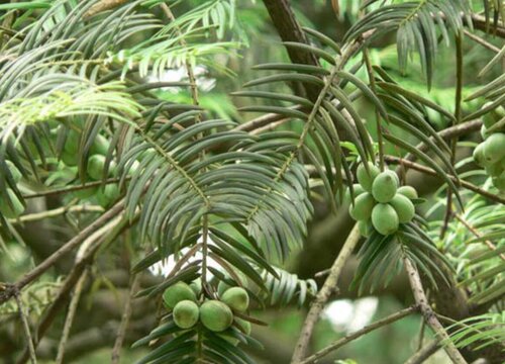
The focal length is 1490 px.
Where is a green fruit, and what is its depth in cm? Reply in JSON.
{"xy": [216, 315], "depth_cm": 94.8}
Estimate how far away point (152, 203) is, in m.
0.937
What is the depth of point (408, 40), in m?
0.964
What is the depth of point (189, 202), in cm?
93.4
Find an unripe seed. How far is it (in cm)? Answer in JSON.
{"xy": [385, 186], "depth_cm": 98.6}
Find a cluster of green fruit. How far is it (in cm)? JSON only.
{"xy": [208, 308], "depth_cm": 95.0}
